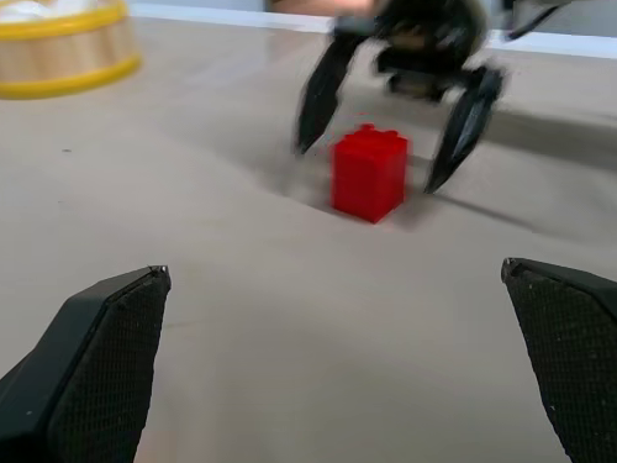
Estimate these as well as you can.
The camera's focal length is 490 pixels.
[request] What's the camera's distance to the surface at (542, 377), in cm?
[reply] Around 8.8 cm.
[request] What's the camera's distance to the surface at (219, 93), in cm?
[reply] Around 44.9 cm.
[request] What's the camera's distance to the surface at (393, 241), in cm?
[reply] Around 24.5 cm.
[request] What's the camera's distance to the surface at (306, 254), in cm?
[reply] Around 23.8 cm.
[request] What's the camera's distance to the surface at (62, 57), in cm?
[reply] Around 44.2 cm.
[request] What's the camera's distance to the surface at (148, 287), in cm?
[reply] Around 9.1 cm.
